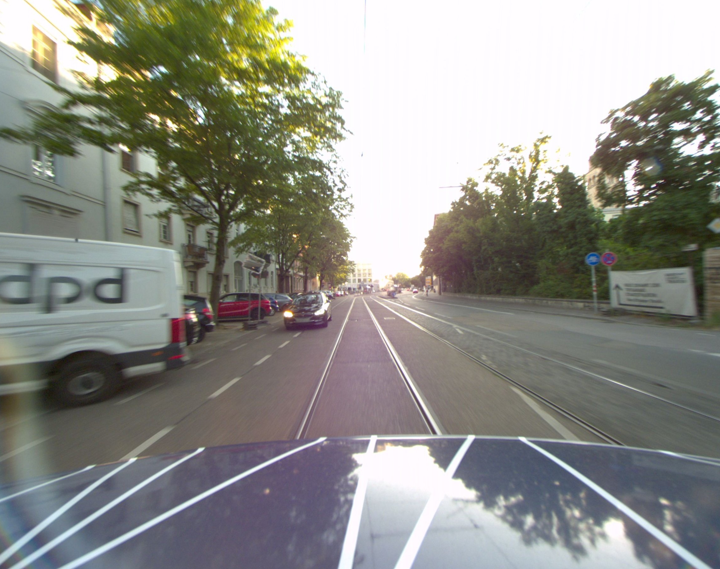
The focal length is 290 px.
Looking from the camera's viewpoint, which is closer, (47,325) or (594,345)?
(47,325)

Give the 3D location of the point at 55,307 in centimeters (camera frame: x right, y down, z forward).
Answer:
(-439, 34, 442)

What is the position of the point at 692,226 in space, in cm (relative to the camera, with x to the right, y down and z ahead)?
(1368, -237, 1112)

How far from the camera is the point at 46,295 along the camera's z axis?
14.2 feet

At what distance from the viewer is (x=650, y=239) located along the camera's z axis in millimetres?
11242

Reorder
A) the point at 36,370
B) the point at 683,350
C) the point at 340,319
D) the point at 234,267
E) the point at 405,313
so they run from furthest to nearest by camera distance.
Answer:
the point at 234,267
the point at 405,313
the point at 340,319
the point at 683,350
the point at 36,370

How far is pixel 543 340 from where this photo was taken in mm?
8300

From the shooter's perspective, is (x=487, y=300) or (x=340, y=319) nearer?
(x=340, y=319)

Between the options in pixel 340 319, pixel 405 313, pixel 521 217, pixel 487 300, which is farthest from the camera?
pixel 487 300

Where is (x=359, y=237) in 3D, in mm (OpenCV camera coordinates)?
(57, -5738, 35902)

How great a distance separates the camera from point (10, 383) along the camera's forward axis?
4113mm

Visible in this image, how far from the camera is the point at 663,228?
11.7 meters

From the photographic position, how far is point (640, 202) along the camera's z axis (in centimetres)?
1150

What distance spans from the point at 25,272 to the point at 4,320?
671mm

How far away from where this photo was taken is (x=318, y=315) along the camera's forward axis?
12188 mm

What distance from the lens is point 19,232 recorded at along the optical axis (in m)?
10.3

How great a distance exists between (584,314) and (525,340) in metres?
8.67

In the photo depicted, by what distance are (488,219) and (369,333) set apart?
633 inches

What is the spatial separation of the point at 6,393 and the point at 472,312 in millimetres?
18785

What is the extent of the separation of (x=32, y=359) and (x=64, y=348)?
326 millimetres

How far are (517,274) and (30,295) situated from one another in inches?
1032

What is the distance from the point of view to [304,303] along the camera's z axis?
14.2m

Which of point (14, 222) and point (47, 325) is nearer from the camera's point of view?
point (47, 325)
